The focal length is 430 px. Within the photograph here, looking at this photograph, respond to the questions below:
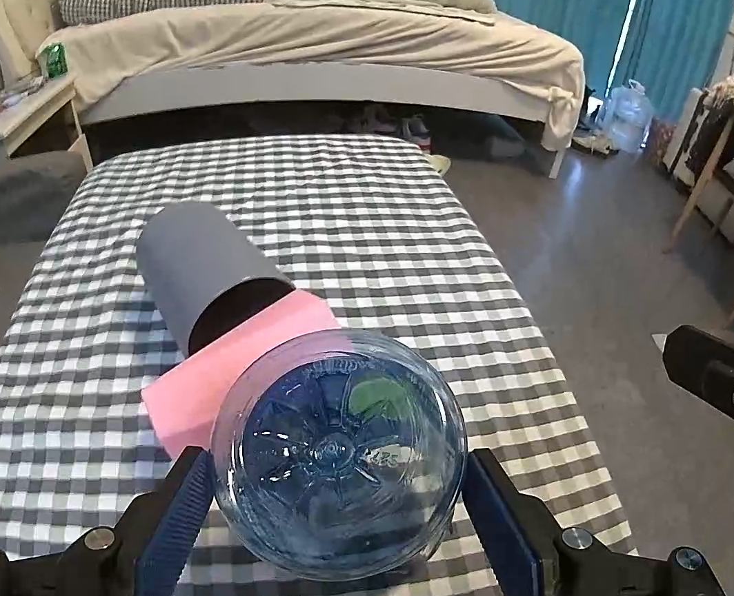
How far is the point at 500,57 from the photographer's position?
4.188 ft

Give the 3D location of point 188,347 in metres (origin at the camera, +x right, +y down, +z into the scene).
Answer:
(-0.089, 0.024, 0.197)

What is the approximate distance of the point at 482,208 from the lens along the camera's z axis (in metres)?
1.40

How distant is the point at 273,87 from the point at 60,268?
3.871 ft

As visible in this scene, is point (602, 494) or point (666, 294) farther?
point (666, 294)

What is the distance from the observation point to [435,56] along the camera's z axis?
1.27 metres

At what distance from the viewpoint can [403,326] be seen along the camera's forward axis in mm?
281

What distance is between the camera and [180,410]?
0.548 feet

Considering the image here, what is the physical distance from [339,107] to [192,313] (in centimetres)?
176.7

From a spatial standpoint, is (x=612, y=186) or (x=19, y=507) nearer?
(x=19, y=507)

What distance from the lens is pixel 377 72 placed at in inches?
50.63

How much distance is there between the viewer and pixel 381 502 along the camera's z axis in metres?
0.10

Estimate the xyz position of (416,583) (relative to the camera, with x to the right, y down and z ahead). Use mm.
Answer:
(26, 133, 165)

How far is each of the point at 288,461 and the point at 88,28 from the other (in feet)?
5.26

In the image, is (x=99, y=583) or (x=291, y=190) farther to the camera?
(x=291, y=190)

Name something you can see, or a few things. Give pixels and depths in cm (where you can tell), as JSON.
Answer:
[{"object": "checked table", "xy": [354, 216], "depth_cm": 36.8}, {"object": "grey cup", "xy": [199, 265], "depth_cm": 20.9}, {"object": "clear blue plastic bottle", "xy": [337, 450]}, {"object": "pink cup", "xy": [216, 381], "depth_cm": 17.5}]

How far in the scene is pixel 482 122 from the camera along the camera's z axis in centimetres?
183.0

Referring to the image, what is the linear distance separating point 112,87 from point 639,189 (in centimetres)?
237.4
